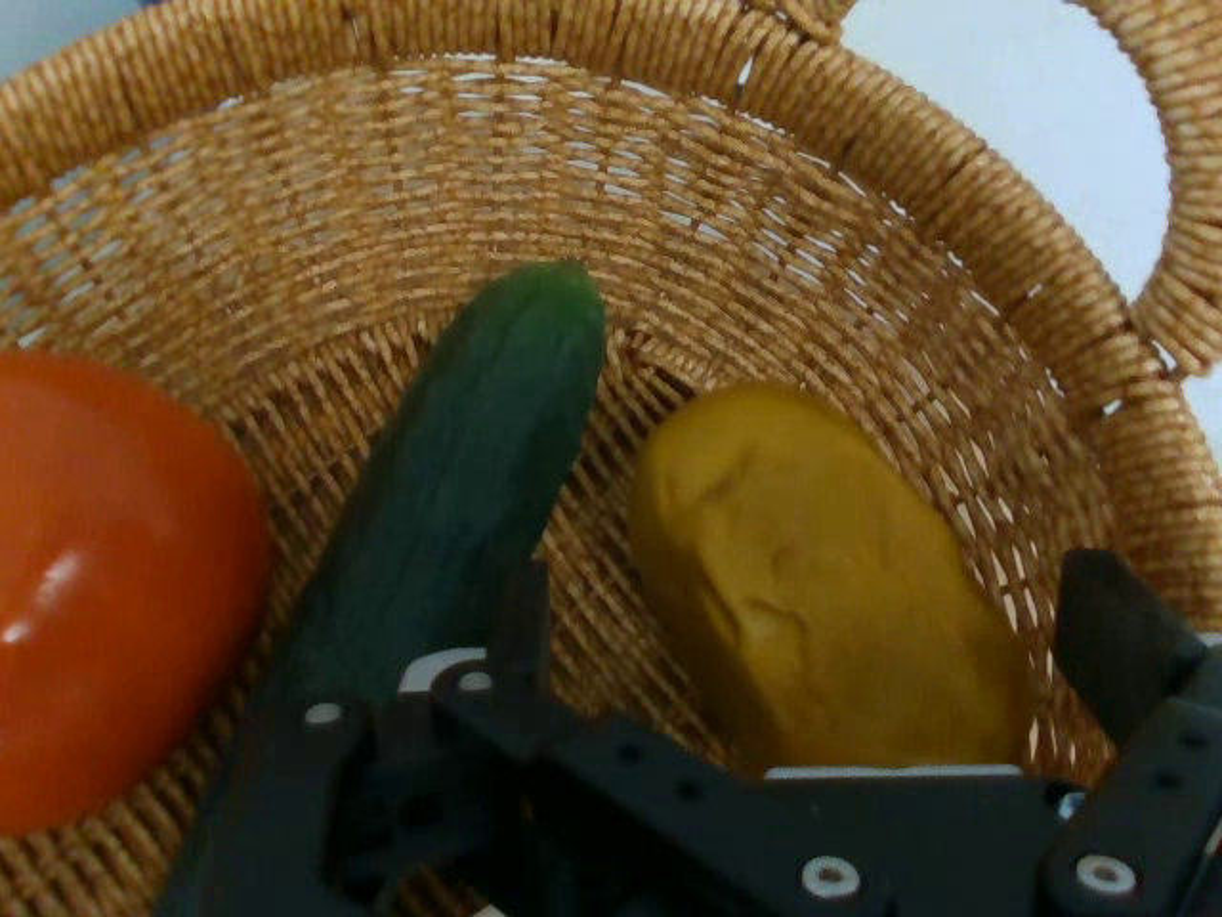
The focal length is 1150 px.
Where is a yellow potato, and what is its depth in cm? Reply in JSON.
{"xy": [821, 575], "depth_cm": 19.8}
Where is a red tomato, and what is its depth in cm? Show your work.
Pixel: (105, 575)
Edge pixels: (135, 379), (135, 782)
Span in pixels = 782 - 379 = 403 px
Actual span: about 7.4 cm
Distance from the camera = focal length * actual span / span in pixels = 1150 * 7.4 / 403 = 21.1 cm
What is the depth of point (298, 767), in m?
0.12
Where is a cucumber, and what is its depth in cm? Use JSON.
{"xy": [461, 480], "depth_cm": 22.5}
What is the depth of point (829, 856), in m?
0.10
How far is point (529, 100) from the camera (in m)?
0.25
